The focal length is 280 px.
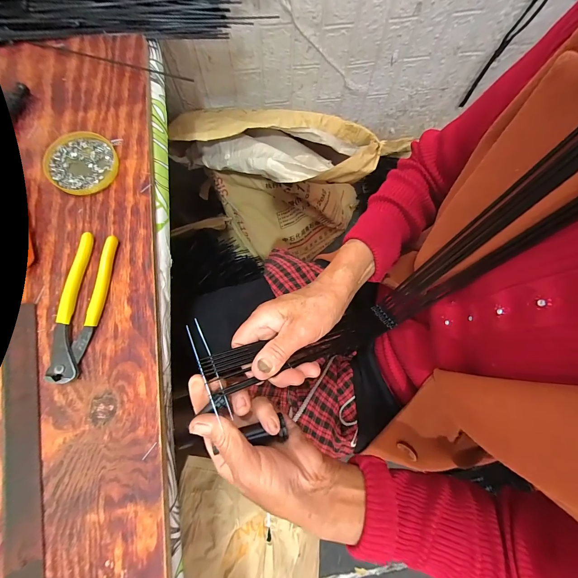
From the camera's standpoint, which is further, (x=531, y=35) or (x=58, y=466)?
(x=531, y=35)

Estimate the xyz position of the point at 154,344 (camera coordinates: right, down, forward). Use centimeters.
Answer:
(-15.0, 6.2, 31.0)

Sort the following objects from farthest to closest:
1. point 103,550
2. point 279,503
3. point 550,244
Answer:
point 103,550 → point 279,503 → point 550,244

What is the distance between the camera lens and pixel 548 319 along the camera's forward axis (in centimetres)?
16.4

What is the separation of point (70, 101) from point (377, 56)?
741mm

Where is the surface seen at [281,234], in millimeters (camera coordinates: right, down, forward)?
(-26, -198, 1014)

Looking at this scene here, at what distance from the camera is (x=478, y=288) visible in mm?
220

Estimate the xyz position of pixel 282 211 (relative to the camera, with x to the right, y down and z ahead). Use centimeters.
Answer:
(-2.1, -26.8, 96.3)

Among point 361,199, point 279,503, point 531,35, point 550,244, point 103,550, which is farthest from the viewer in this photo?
point 361,199

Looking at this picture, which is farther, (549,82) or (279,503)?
(279,503)

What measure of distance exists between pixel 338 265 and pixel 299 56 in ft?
2.367

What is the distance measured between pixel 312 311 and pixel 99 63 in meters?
0.482

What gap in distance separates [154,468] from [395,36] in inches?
39.35

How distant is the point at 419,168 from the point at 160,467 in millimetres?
424

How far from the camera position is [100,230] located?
339mm

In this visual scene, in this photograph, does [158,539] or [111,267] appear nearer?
[158,539]

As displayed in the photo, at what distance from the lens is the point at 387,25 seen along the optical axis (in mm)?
669

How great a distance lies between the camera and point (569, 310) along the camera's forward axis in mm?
154

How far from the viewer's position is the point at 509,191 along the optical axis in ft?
0.595

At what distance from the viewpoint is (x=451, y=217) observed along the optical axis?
0.732ft

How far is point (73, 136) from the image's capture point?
0.361 m

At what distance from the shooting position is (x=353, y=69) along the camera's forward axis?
2.514ft

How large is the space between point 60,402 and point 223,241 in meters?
0.869
